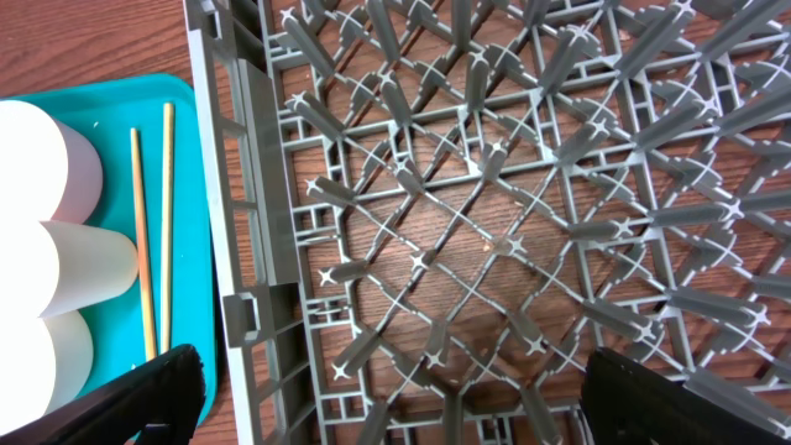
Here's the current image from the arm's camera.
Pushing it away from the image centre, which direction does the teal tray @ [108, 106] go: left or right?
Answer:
Left
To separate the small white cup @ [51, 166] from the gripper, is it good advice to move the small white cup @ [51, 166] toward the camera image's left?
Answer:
Yes
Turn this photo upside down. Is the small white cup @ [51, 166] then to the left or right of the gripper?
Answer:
Right
